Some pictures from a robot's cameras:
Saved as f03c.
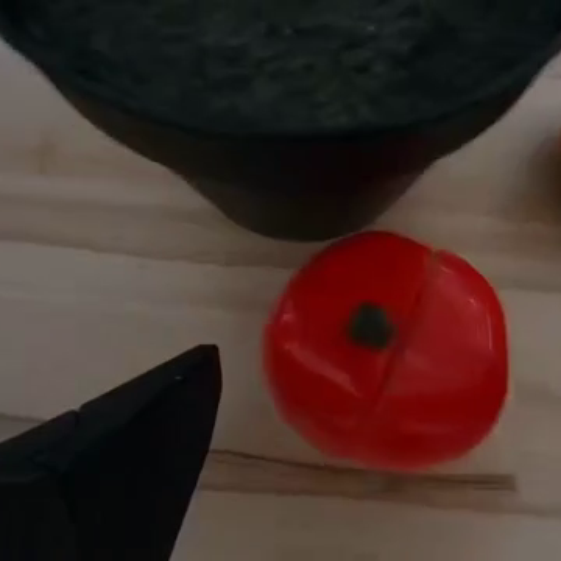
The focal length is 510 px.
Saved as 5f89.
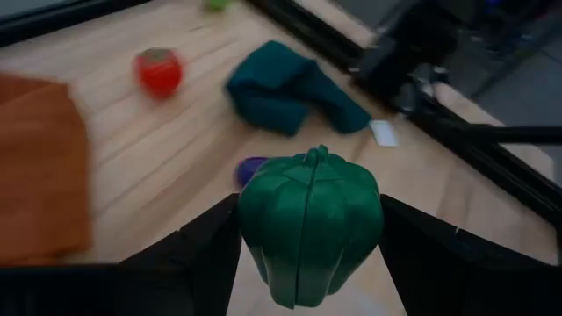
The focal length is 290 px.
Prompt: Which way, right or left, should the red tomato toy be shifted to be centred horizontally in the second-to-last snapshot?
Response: left

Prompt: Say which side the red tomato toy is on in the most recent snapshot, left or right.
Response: left

